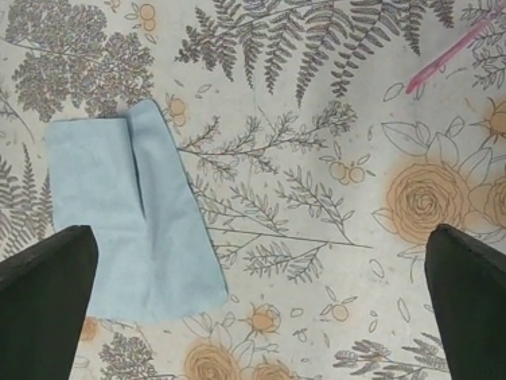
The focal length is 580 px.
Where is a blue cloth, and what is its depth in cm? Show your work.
Pixel: (119, 182)
Edge pixels: (92, 120), (164, 319)
Span in the image = √((164 − 92)² + (319 − 120)²) = 212 px
Physical span ≈ 13.5 cm
Distance = focal length × physical span / span in the image = 580 × 13.5 / 212 = 36.9 cm
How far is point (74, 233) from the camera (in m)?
0.13
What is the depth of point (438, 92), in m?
0.28
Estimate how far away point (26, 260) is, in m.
0.11
